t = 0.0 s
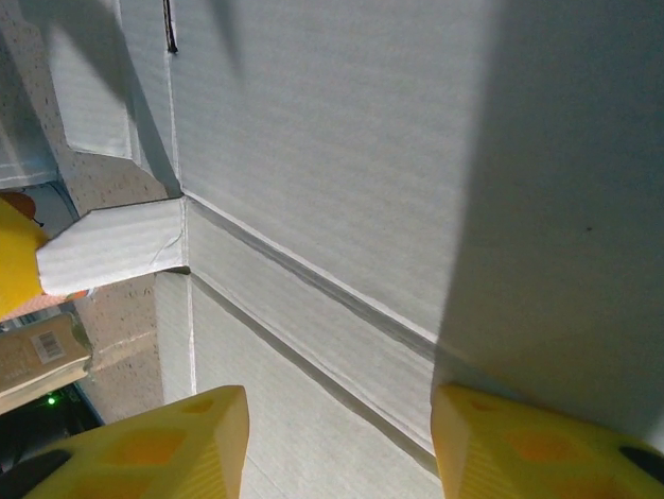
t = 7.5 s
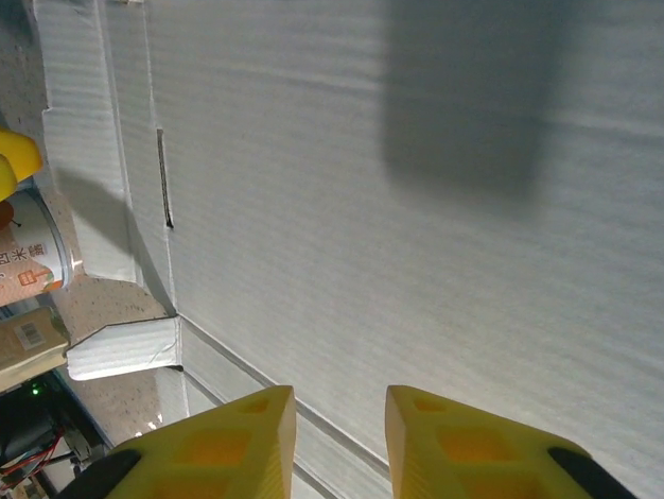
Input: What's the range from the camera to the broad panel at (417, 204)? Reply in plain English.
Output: The broad panel at (417, 204) sits about 0.098 metres away.
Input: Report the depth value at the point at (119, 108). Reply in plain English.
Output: Roughly 0.173 metres.
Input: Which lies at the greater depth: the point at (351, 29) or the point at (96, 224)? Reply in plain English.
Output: The point at (96, 224) sits farther back.
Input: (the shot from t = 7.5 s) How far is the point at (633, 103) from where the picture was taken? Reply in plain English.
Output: The point at (633, 103) sits about 0.067 metres away.
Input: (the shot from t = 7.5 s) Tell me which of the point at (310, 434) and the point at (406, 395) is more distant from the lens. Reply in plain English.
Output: the point at (310, 434)
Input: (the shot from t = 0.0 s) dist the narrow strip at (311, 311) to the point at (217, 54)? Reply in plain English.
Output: Just about 0.075 metres.
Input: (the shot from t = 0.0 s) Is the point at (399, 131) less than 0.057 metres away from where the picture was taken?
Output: no
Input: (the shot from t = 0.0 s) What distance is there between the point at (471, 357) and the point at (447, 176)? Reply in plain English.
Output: Around 0.037 metres, point to point.
